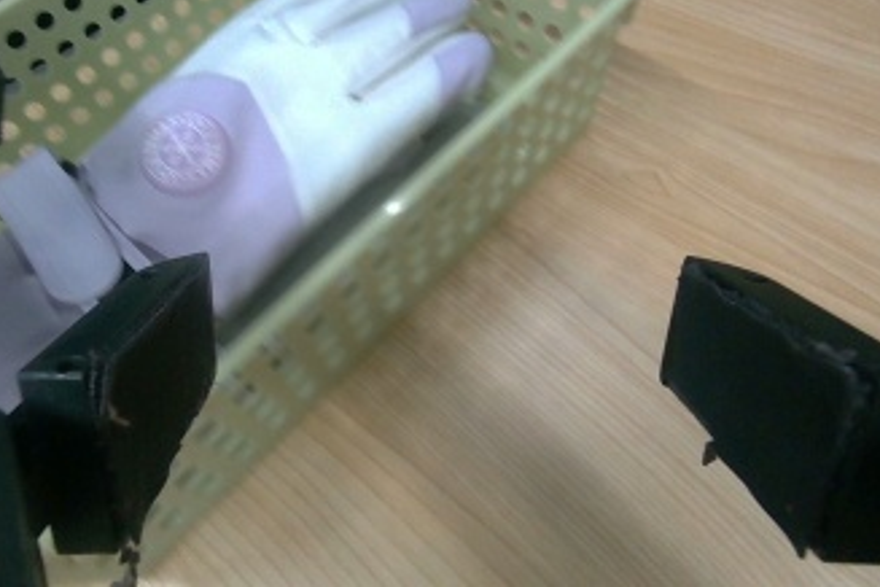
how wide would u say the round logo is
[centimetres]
About 3 cm.
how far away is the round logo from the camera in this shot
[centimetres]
Close to 20 cm.
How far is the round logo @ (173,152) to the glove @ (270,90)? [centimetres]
The distance is about 4 cm.
